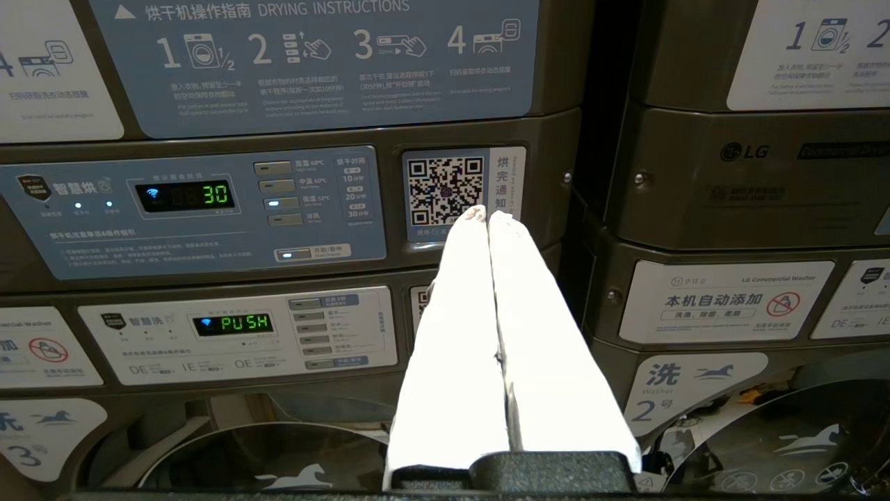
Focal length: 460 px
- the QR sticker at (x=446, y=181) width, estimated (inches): 2.4
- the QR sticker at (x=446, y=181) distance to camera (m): 0.379
